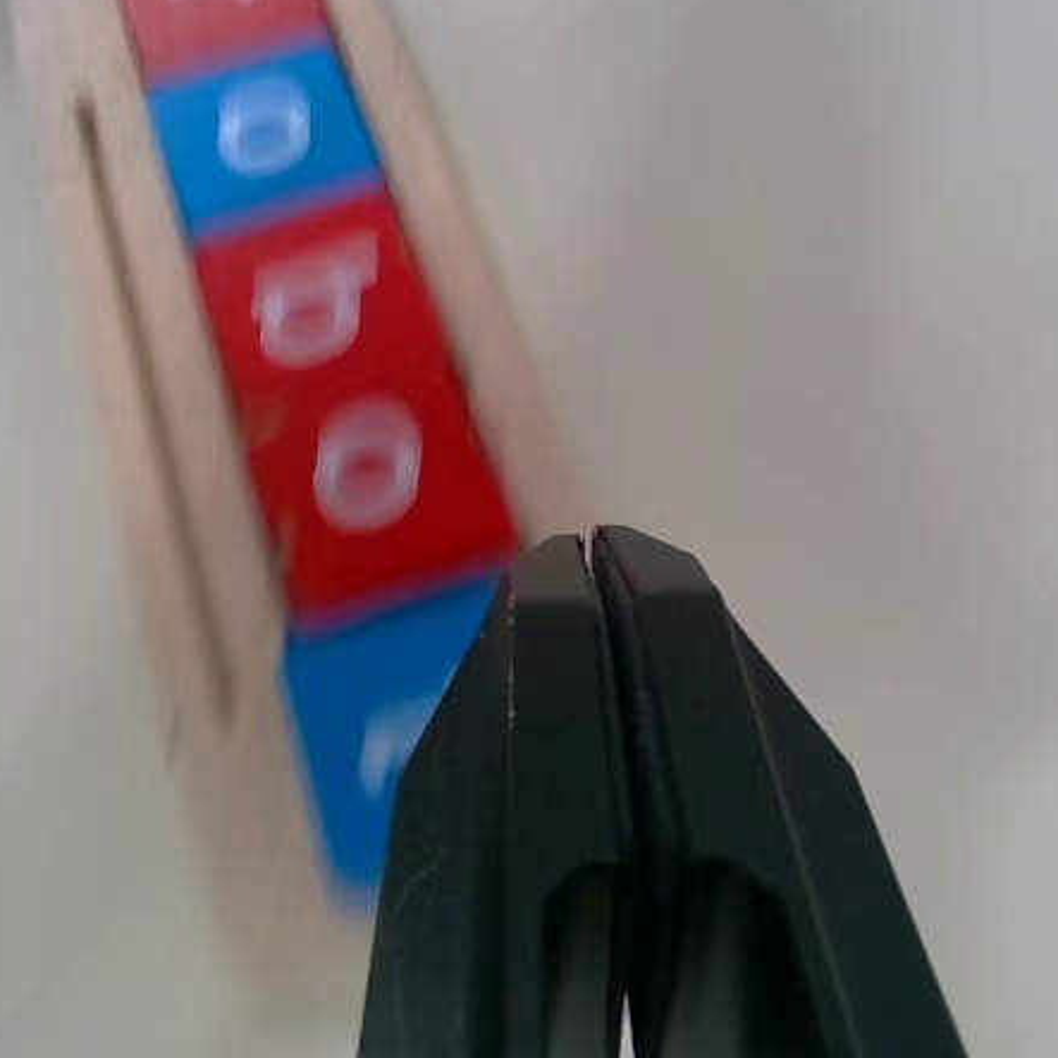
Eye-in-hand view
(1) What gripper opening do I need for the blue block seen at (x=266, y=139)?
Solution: About 3.3 cm
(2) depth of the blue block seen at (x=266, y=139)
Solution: About 15.6 cm
